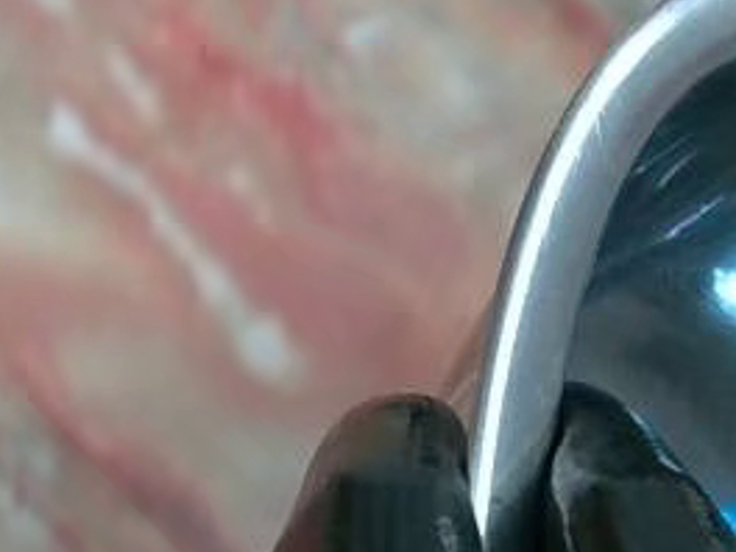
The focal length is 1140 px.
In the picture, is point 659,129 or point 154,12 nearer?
point 659,129

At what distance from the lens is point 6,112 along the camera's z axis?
0.231m

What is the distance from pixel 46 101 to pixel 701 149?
150 mm

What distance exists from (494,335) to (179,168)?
0.176 m

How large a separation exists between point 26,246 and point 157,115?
6.0cm

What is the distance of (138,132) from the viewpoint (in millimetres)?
250

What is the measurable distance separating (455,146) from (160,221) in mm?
126

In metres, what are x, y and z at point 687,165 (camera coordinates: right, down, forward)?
(0.038, -0.013, 0.137)

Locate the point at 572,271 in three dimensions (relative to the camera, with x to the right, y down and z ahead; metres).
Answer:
(0.016, 0.000, 0.090)

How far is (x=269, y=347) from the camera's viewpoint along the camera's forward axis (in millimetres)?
230

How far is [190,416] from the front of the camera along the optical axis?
205mm

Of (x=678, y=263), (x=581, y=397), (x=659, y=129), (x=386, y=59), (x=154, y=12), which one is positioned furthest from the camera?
(x=386, y=59)

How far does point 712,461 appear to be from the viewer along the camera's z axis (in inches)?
6.57

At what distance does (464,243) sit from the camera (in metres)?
0.304

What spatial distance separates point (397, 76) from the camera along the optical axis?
34.5 cm

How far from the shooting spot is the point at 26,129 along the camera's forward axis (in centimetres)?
23.0

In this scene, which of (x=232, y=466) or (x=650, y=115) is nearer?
(x=650, y=115)

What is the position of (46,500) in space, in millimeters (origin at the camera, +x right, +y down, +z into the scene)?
(-50, 35, 175)

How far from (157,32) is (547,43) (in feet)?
0.670

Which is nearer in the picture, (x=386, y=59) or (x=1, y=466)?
(x=1, y=466)

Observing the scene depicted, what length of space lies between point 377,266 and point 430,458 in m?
0.196

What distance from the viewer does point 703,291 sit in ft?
0.527

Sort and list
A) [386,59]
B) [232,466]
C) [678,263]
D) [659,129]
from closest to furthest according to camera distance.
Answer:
[659,129] < [678,263] < [232,466] < [386,59]
